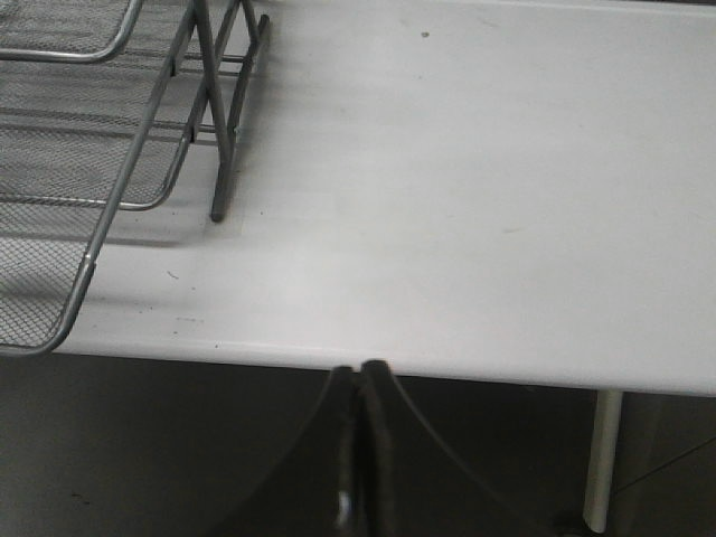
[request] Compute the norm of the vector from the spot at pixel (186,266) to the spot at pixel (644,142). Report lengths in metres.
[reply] 0.428 metres
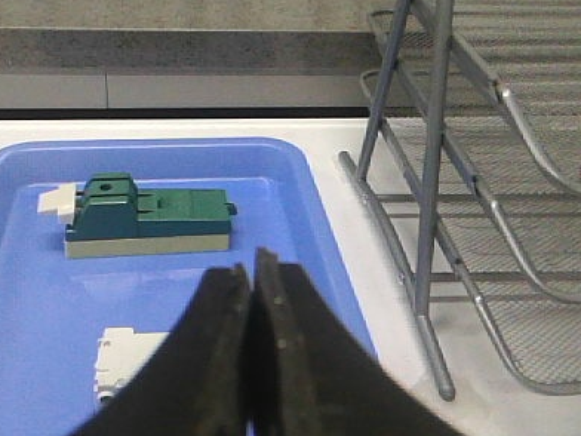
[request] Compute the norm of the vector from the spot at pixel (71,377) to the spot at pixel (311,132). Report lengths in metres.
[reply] 0.364 metres
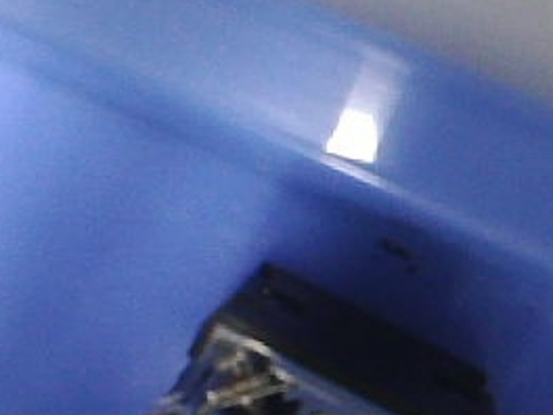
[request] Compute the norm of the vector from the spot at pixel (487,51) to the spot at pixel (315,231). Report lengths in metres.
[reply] 0.032 metres
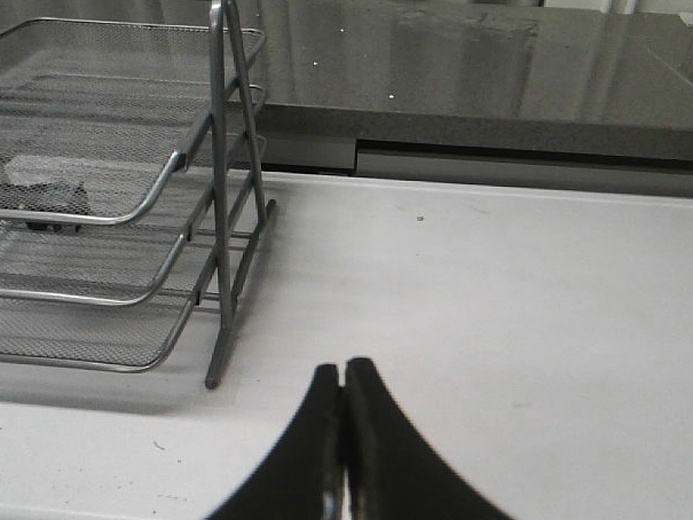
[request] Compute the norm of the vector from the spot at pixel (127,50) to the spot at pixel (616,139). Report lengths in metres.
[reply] 0.562 metres
